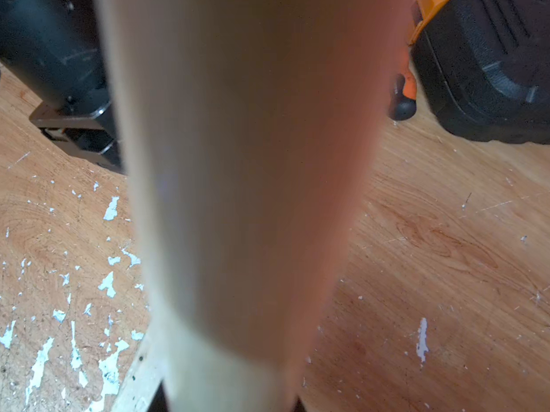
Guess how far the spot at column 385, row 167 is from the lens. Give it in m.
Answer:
0.290 meters
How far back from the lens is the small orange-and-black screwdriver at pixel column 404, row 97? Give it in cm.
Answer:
28.8 centimeters
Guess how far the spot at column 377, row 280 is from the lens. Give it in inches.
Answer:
10.0 inches
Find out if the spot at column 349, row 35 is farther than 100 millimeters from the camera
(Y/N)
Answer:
N
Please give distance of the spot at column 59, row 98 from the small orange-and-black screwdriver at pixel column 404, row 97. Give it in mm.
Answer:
274 millimeters
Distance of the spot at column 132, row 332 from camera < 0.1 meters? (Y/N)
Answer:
N
